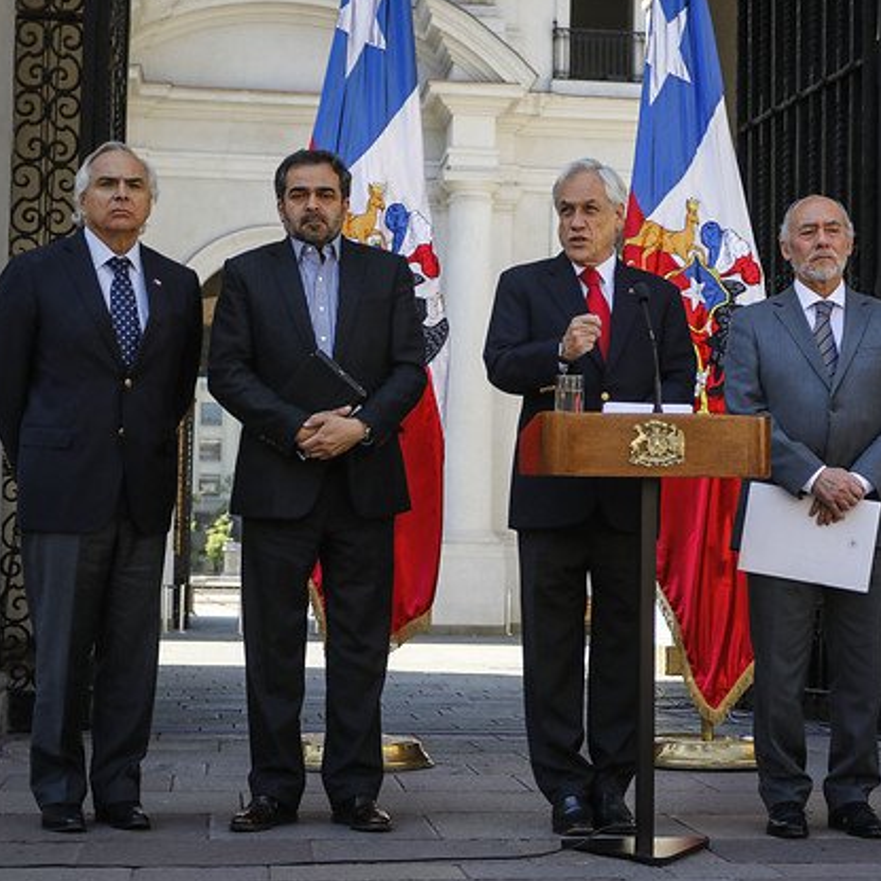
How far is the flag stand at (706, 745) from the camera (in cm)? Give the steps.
Opposite edges: (655, 745), (754, 745)
Real size across the view ~ 37.8 cm
Apparent size = 754 - 655 = 99 px
Focal length ~ 1980 px
Distance = focal length * real size / apparent size = 1980 * 37.8 / 99 = 756.0 cm
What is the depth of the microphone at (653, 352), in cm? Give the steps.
Opposite edges: (637, 285), (661, 410)
Real size across the view ~ 34.1 cm
Apparent size = sqrt((661 - 637)**2 + (410 - 285)**2) = 127 px
Distance = focal length * real size / apparent size = 1980 * 34.1 / 127 = 531.6 cm
